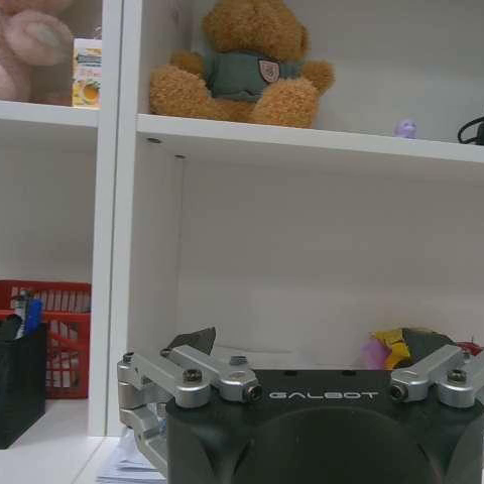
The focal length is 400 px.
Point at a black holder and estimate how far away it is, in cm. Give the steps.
Position in the image: (8, 388)
Edges: (10, 315), (10, 446)
Size in pixels = 446 - 315 = 131 px
Physical size ≈ 13.4 cm
Distance = focal length · physical size / size in pixels = 400 · 13.4 / 131 = 40.9 cm
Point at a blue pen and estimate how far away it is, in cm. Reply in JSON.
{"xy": [31, 311], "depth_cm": 42.4}
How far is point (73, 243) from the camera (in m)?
0.63
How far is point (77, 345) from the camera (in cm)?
46.9
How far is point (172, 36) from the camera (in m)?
0.51
